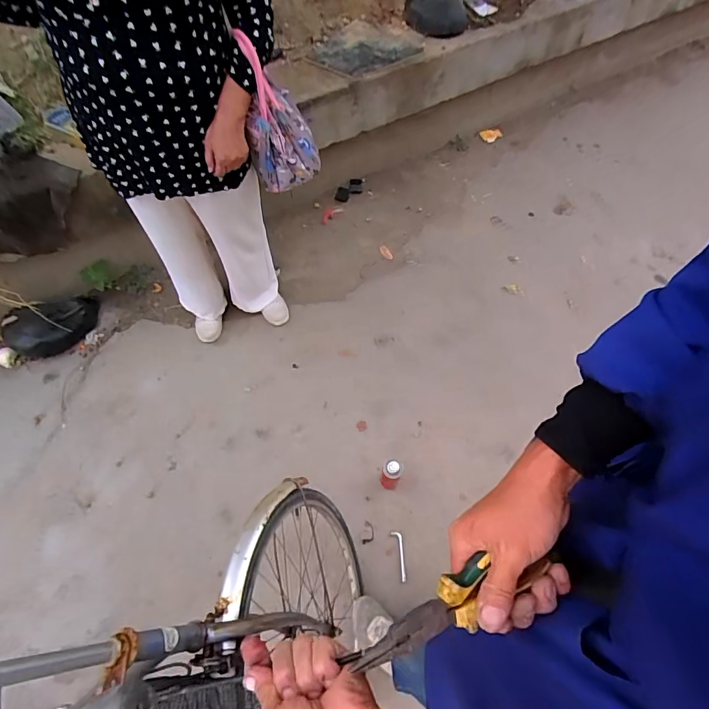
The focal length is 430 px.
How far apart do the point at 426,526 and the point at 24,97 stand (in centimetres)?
168.6

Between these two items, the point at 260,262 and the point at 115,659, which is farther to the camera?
the point at 260,262

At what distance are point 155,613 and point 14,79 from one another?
1514 millimetres

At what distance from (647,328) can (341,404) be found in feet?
3.62

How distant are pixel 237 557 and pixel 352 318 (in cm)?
94.8

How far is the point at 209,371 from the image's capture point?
140.4cm

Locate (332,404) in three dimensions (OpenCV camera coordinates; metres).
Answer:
(-0.070, 0.161, 1.391)

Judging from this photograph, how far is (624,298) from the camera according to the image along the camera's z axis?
1616 millimetres

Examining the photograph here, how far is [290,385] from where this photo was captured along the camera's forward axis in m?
1.42

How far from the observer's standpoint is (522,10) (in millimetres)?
1806

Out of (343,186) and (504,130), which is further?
(504,130)

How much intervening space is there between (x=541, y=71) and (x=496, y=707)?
7.979 ft

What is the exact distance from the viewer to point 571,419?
36.7 centimetres

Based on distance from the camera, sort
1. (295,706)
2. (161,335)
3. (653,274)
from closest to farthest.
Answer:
1. (295,706)
2. (161,335)
3. (653,274)

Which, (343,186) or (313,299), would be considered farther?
(343,186)

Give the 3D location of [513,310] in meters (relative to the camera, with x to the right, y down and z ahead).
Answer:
(0.594, -0.164, 1.610)

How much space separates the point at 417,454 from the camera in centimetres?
133.6

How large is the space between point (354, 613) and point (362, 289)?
103.2 cm

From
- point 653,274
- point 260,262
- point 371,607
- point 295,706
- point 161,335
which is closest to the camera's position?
point 295,706

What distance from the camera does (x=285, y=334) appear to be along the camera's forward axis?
1481 millimetres

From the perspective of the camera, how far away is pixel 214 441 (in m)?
1.31

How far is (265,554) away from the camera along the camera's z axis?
2.674ft

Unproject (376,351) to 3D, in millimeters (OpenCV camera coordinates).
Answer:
(78, -10, 1496)
